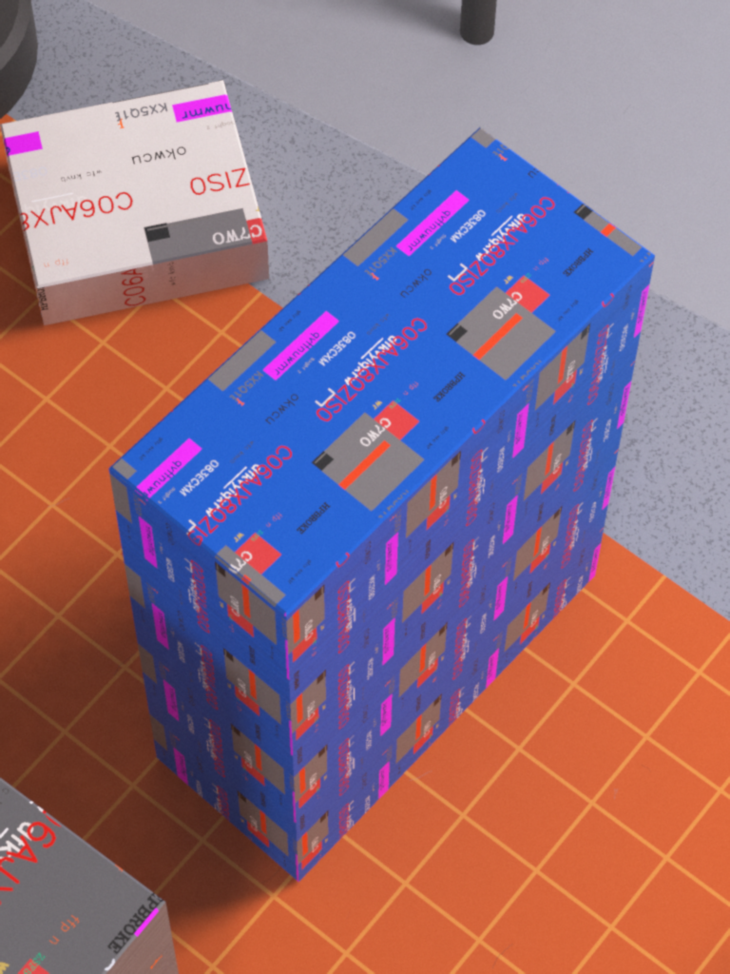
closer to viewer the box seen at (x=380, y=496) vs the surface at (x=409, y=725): The box seen at (x=380, y=496).
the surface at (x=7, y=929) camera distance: 0.70m.
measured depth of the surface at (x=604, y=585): 0.94m.
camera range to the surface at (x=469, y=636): 0.86m.
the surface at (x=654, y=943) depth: 0.88m.
